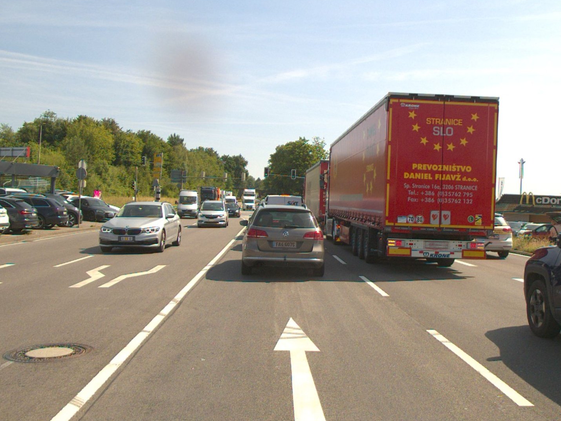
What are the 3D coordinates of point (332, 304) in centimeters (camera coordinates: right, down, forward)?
(79, 136, 959)

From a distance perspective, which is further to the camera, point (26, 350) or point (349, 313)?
point (349, 313)

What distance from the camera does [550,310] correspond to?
7430 millimetres

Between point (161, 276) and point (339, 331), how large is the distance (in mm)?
6158

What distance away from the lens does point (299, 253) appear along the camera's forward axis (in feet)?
41.5

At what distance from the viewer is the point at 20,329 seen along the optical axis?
766 cm

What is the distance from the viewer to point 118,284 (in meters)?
11.8

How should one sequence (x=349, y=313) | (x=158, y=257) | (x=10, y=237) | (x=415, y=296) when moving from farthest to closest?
(x=10, y=237) > (x=158, y=257) > (x=415, y=296) > (x=349, y=313)

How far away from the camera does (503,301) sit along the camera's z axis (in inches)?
407

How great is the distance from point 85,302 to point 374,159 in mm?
9002

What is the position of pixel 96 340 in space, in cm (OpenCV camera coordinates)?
(-198, 133, 692)

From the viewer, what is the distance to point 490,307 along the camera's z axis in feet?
32.1

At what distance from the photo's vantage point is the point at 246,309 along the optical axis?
8.99 metres

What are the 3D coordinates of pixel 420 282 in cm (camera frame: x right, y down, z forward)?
(278, 136, 1248)

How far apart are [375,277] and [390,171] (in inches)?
94.2

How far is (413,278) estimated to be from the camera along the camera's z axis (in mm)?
13796

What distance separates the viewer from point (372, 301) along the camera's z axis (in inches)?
398

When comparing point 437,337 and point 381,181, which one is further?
point 381,181

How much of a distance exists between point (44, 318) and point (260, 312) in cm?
282

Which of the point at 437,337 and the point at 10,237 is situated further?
the point at 10,237

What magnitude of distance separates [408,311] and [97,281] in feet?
20.2

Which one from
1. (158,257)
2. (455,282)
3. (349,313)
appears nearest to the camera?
(349,313)

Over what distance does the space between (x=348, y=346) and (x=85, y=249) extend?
15040 mm
